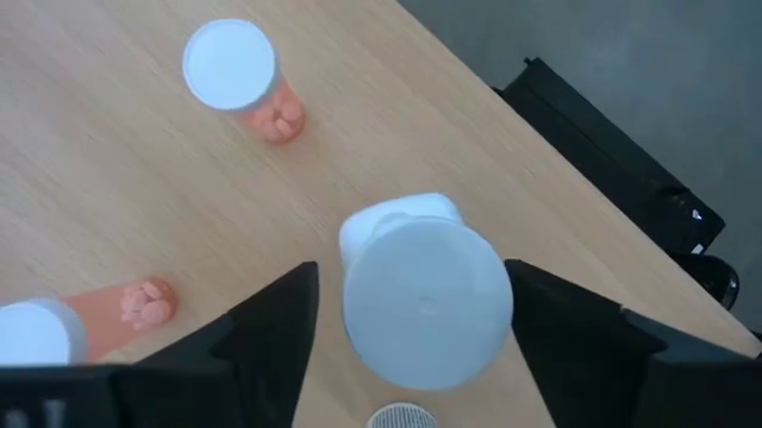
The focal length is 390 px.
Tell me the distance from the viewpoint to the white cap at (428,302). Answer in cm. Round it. The camera is 9 cm from the white cap at (428,302).
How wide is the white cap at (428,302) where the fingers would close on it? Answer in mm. I'd estimate 38 mm.
